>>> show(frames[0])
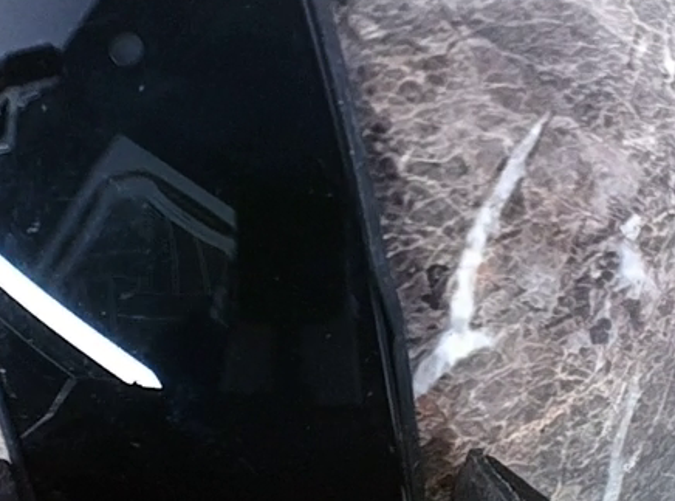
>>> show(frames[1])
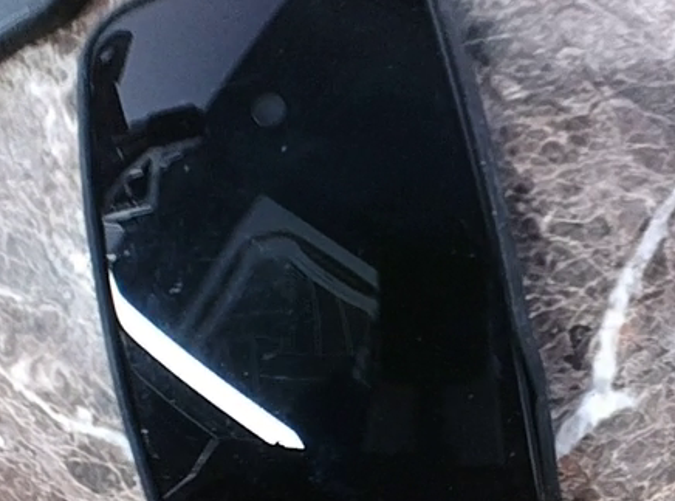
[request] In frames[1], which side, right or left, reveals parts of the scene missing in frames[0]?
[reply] left
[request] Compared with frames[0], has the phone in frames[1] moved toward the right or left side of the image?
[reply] right
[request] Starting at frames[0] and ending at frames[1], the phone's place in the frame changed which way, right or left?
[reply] right
